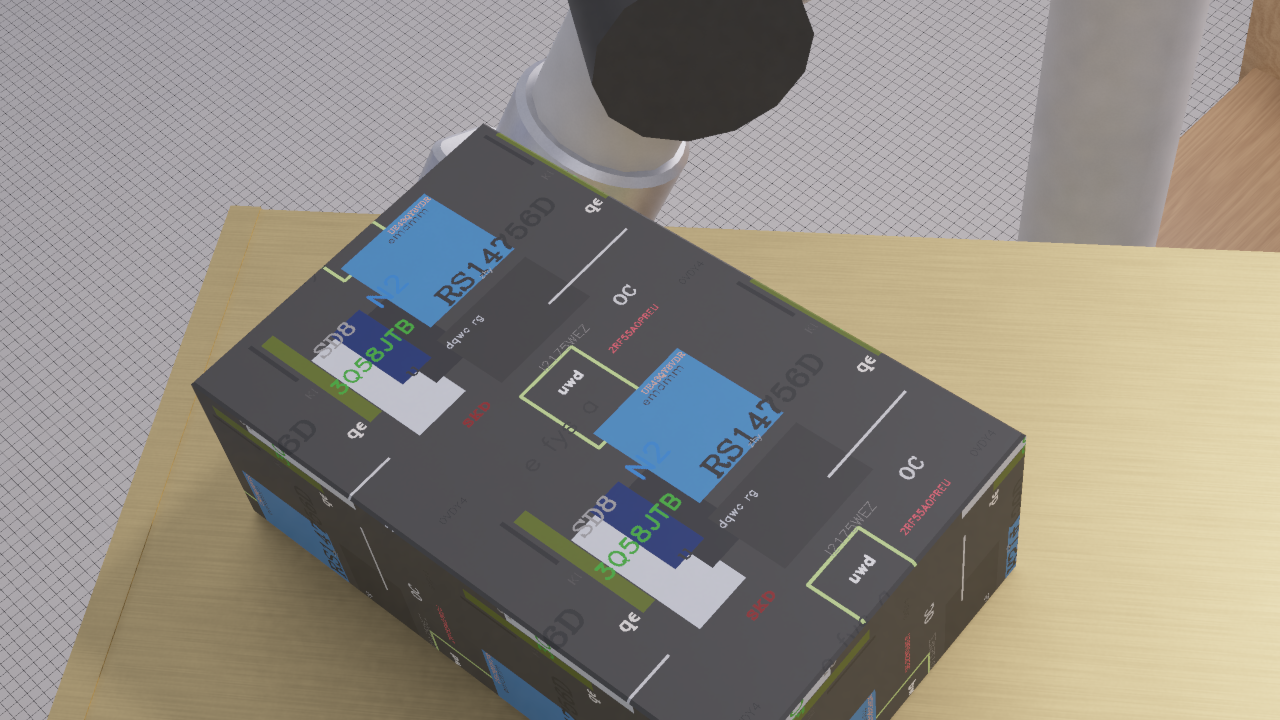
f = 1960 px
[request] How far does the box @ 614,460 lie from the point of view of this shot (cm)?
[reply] 42.1 centimeters
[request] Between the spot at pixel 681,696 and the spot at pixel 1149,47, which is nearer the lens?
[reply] the spot at pixel 681,696
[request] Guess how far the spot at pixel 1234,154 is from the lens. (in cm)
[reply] 141.3 centimeters
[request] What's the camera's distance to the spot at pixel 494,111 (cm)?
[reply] 257.8 centimeters
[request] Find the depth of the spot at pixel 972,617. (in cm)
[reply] 44.9 centimeters
